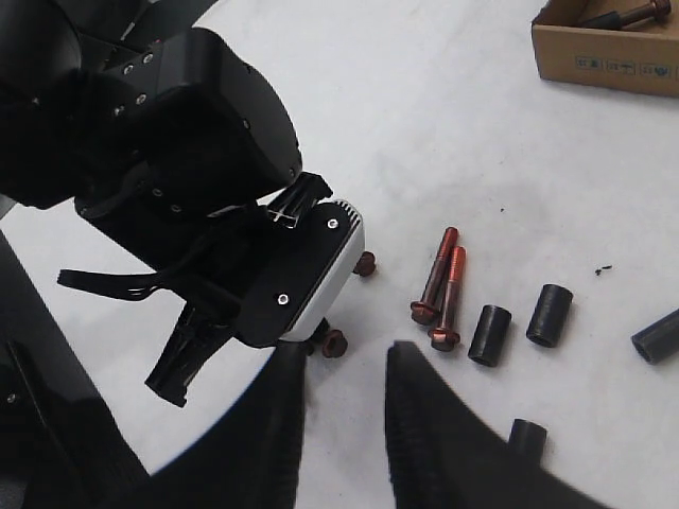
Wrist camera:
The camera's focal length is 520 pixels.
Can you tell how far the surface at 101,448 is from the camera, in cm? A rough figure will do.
41
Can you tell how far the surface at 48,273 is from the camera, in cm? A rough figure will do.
55
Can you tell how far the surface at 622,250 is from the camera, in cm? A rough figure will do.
32
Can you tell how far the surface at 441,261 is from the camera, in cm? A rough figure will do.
36
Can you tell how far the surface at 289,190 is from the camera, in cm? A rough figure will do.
27
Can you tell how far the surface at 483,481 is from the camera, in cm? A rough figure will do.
7
